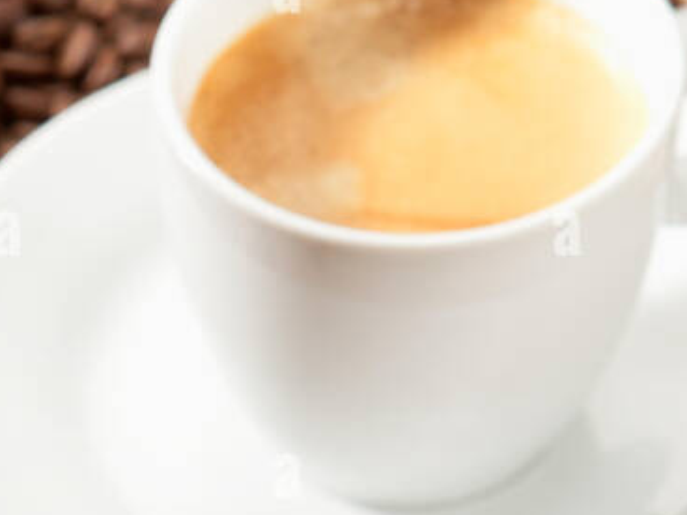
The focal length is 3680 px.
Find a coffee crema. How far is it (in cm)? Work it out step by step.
Location: (419, 101)
Edges: (191, 107), (643, 101)
Apparent size = √((643 − 191)² + (107 − 101)²) = 452 px
Actual size ≈ 6.9 cm
Depth = focal length × actual size / apparent size = 3680 × 6.9 / 452 = 56.2 cm
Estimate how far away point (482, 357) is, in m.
0.541
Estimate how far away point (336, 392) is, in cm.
55.1
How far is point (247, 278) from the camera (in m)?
0.543
